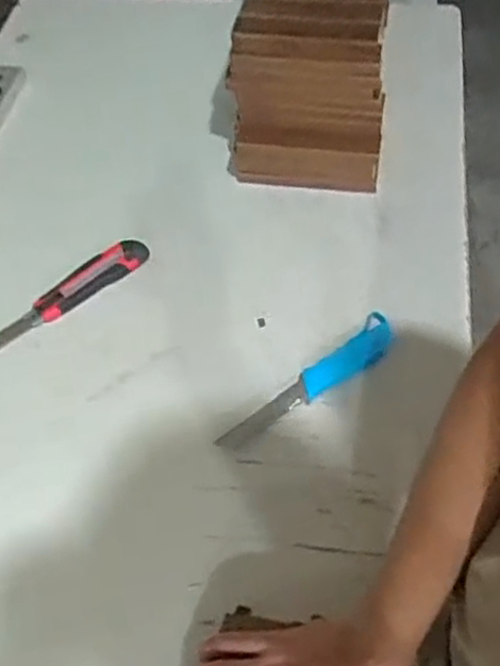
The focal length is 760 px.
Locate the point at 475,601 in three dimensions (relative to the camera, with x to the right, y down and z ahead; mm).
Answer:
(138, 165, 461)

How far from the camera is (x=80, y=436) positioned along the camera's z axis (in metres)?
0.78

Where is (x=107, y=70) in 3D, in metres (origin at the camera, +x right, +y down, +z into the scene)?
(-0.204, -0.379, 1.122)

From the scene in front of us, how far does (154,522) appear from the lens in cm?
70.2

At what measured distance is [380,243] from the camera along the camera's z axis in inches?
34.05

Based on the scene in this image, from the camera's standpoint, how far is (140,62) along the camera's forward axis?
44.18 inches

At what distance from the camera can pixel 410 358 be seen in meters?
0.77

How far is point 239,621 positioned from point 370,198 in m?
0.50

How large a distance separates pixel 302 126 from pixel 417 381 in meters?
0.33

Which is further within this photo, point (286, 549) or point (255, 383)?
point (255, 383)

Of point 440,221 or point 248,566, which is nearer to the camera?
point 248,566

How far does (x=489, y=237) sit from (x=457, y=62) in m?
0.98

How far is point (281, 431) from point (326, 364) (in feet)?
0.27

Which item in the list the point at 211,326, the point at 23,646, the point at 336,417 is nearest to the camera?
the point at 23,646

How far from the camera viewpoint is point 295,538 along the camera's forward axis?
68.8 cm

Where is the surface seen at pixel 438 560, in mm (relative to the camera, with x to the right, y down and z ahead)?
(128, 153, 508)

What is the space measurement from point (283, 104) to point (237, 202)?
0.13 metres

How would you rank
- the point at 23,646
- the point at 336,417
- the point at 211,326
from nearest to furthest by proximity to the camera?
the point at 23,646 < the point at 336,417 < the point at 211,326

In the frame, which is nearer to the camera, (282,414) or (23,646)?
(23,646)

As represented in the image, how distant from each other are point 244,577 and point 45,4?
0.83m

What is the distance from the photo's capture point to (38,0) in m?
1.08

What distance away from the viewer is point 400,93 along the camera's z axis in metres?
0.84

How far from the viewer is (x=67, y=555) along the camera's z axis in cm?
69.6
